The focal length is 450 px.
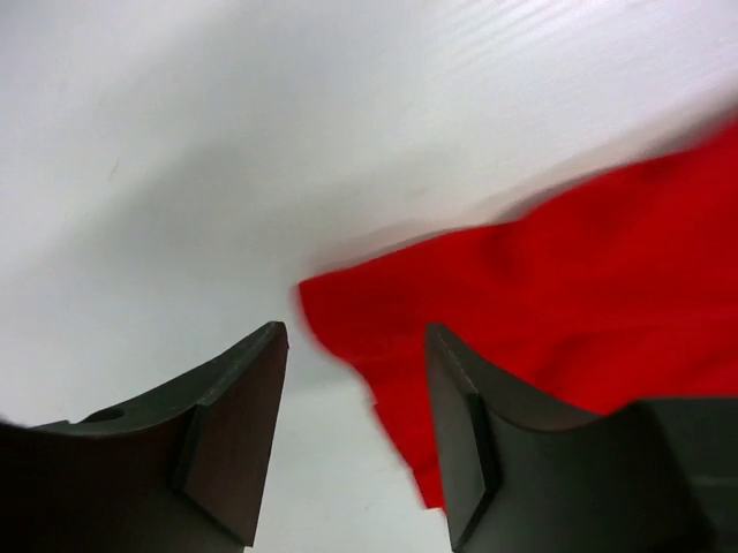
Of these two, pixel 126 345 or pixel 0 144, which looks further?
pixel 126 345

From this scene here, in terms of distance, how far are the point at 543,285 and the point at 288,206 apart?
0.106 meters

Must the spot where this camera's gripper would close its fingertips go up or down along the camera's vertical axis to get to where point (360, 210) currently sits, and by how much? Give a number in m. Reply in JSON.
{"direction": "up", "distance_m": 0.045}

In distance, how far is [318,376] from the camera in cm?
22.3

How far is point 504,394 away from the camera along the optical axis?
8.5 cm

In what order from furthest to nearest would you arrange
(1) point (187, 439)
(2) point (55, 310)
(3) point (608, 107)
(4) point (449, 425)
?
(2) point (55, 310) > (3) point (608, 107) > (4) point (449, 425) > (1) point (187, 439)

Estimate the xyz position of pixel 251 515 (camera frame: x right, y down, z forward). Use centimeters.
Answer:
(-2.9, 5.6, 10.8)

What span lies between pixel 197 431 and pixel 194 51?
134 mm

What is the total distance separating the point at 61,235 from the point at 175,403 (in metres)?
0.158

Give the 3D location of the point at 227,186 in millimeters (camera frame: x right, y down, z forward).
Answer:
(-57, -38, 177)

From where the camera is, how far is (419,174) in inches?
6.60

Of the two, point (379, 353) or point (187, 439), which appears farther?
point (379, 353)

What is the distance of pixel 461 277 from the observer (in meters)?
0.182

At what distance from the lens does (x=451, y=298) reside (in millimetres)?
188

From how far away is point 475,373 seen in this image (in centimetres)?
9.7

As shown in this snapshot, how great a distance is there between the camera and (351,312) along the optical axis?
0.199 metres

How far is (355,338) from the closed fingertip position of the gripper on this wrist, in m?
0.055

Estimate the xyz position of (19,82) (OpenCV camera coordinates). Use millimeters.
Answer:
(-130, -74, 165)

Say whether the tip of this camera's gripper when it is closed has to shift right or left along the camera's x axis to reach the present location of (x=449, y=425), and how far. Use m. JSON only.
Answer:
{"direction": "right", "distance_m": 0.023}

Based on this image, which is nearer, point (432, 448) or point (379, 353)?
point (379, 353)

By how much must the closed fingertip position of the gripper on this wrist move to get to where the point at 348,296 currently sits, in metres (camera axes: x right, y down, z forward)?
(-0.004, -0.010, 0.046)

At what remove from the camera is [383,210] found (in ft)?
0.578

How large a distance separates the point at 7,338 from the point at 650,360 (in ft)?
1.005

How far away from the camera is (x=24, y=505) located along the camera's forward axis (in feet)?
0.142

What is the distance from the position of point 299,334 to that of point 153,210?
8.2cm

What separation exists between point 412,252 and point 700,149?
104 millimetres

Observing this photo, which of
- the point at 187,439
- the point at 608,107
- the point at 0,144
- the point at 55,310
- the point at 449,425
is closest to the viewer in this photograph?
the point at 187,439
